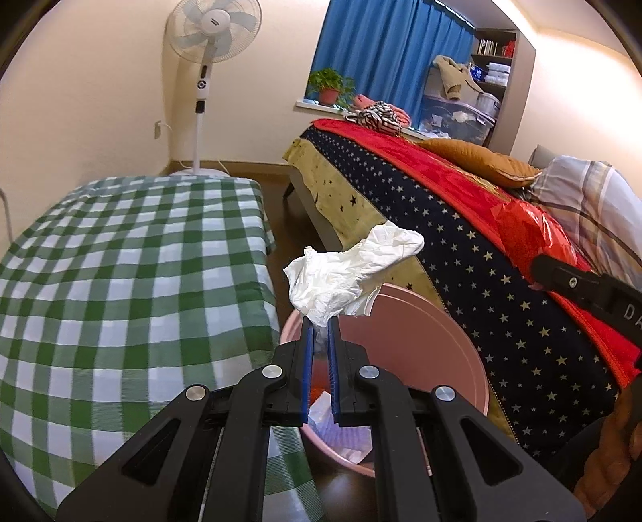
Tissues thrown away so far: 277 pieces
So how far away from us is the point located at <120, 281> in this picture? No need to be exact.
21 cm.

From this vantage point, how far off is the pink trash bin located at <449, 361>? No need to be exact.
29 cm.

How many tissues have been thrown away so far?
So far, 277 tissues have been thrown away.

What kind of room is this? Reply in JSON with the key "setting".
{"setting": "bedroom"}

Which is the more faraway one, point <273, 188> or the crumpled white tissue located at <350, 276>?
Point <273, 188>.

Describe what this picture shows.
A black and blue gripper holds a crumpled white tissue over a pink bin, between a green checked cover and a bed with a red and black starry blanket.

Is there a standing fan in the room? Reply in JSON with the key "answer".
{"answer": "yes"}

